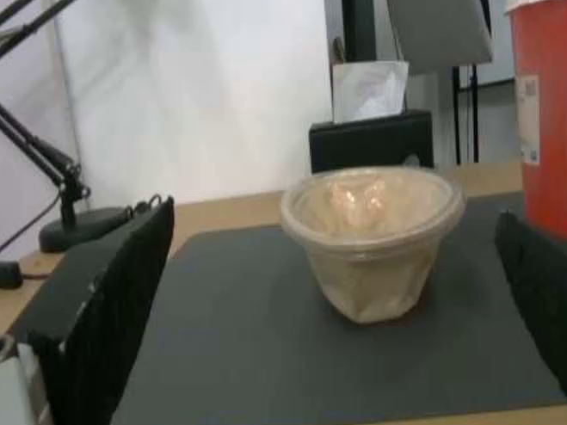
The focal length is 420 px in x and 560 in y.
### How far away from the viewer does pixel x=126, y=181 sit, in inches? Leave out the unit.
35.5

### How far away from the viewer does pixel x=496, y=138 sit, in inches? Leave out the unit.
108.0

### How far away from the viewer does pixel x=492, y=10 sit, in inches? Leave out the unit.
98.4

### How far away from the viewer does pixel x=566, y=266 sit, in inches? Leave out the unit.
3.7

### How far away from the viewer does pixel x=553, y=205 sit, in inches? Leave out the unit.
14.0

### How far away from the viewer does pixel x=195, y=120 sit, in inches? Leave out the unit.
33.9

